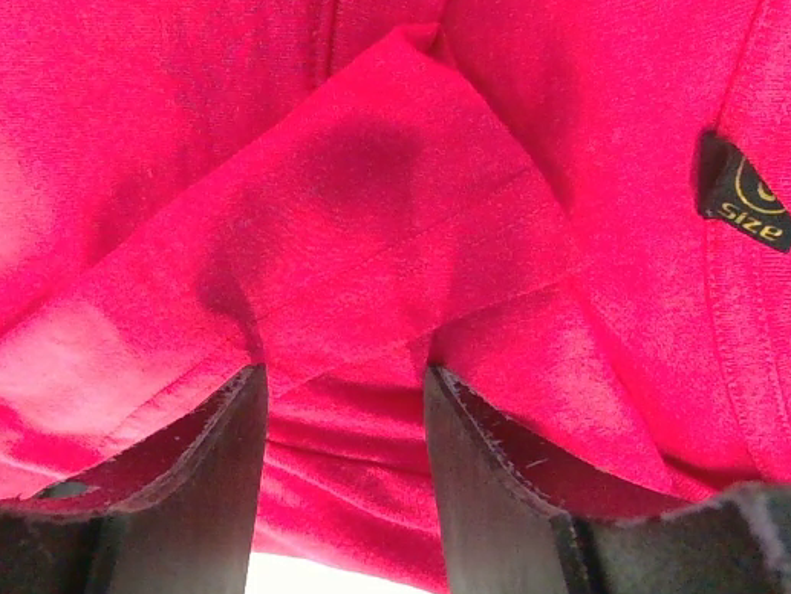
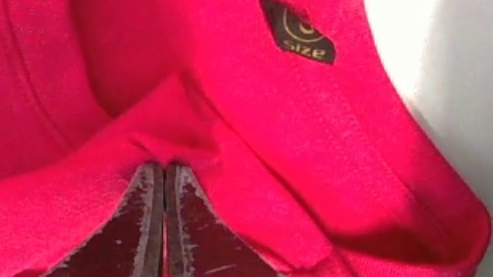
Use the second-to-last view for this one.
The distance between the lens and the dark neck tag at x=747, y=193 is 10 centimeters.
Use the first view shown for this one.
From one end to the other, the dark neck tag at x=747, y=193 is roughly 2 centimeters.
